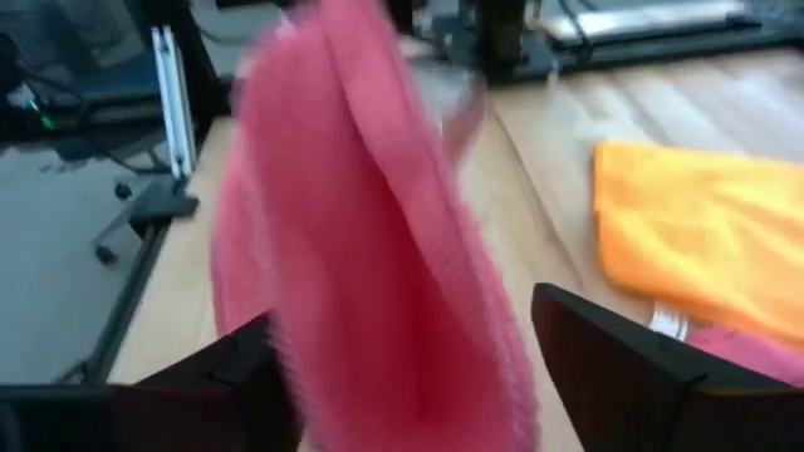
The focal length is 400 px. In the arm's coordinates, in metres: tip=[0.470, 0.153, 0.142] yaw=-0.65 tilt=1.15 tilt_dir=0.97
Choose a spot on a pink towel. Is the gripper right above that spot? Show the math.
Pink towel: pixel (347, 249)
Where the gripper would land: (436, 296)
Offset right in the image ~ -0.020 m
Offset up in the image ~ -0.003 m
Image right, in the arm's axes = (cos(yaw), sin(yaw)) = (cos(-0.65), sin(-0.65)) = (0.796, -0.605)
Image up, in the arm's axes = (-sin(yaw), cos(yaw)) = (0.605, 0.796)
Move = offset right * image right + offset up * image up = -0.020 * (0.796, -0.605) + (-0.003) * (0.605, 0.796) = (-0.018, 0.010) m
New position = tip + move = (0.470, 0.153) + (-0.018, 0.010) = (0.452, 0.163) m
Distance to move = sqrt((-0.018)**2 + 0.010**2) = 0.021 m
Lined up (within 0.02 m)? 0.021 >= 0.02, so no
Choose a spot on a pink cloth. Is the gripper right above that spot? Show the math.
Pink cloth: pixel (744, 349)
Where the gripper would land: (436, 296)
Offset right in the image ~ 0.153 m
Offset up in the image ~ 0.036 m, ignoring height (the point only appears below the landing spot because of the viewpoint)
Image right, in the arm's axes = (cos(yaw), sin(yaw)) = (cos(-0.65), sin(-0.65)) = (0.796, -0.605)
Image up, in the arm's axes = (-sin(yaw), cos(yaw)) = (0.605, 0.796)
Move = offset right * image right + offset up * image up = 0.153 * (0.796, -0.605) + 0.036 * (0.605, 0.796) = (0.144, -0.064) m
New position = tip + move = (0.470, 0.153) + (0.144, -0.064) = (0.614, 0.089) m
Distance to move = sqrt(0.144**2 + (-0.064)**2) = 0.158 m
Lined up (within 0.02 m)? 0.158 >= 0.02, so no
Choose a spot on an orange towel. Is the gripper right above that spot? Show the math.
Orange towel: pixel (699, 211)
Where the gripper would land: (436, 296)
Offset right in the image ~ 0.209 m
Offset up in the image ~ 0.166 m
Image right, in the arm's axes = (cos(yaw), sin(yaw)) = (cos(-0.65), sin(-0.65)) = (0.796, -0.605)
Image up, in the arm's axes = (-sin(yaw), cos(yaw)) = (0.605, 0.796)
Move = offset right * image right + offset up * image up = 0.209 * (0.796, -0.605) + 0.166 * (0.605, 0.796) = (0.267, 0.006) m
New position = tip + move = (0.470, 0.153) + (0.267, 0.006) = (0.737, 0.159) m
Distance to move = sqrt(0.267**2 + 0.006**2) = 0.267 m
Lined up (within 0.02 m)? 0.267 >= 0.02, so no
